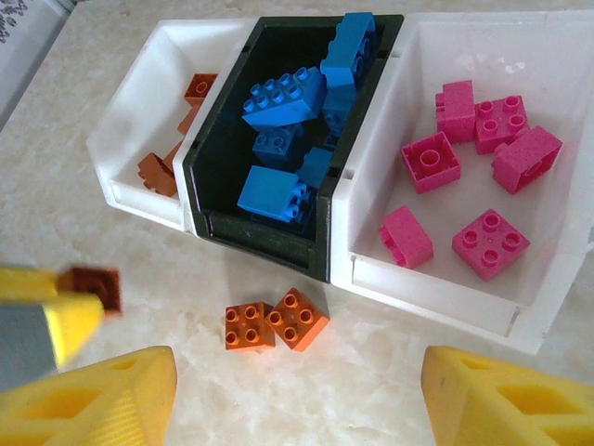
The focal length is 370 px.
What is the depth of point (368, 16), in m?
0.239
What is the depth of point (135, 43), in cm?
50.5
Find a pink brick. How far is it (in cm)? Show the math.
Position in the image: (489, 243)
Edge pixels: (467, 264), (510, 224)
Size in the image = √((510 − 467)² + (264 − 224)²) = 59 px
True size ≈ 3.5 cm
Distance from the camera = focal length × true size / size in the image = 370 × 3.5 / 59 = 21.9 cm
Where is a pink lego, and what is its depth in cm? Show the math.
Position in the image: (403, 236)
Edge pixels: (390, 213), (421, 264)
Size in the image = √((421 − 390)² + (264 − 213)²) = 60 px
True size ≈ 3.9 cm
Distance from the camera = focal length × true size / size in the image = 370 × 3.9 / 60 = 24.1 cm
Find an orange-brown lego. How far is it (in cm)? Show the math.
Position in the image: (295, 320)
Edge pixels: (279, 304), (314, 338)
Size in the image = √((314 − 279)² + (338 − 304)²) = 49 px
True size ≈ 3.4 cm
Distance from the camera = focal length × true size / size in the image = 370 × 3.4 / 49 = 25.7 cm
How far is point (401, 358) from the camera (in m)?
0.238
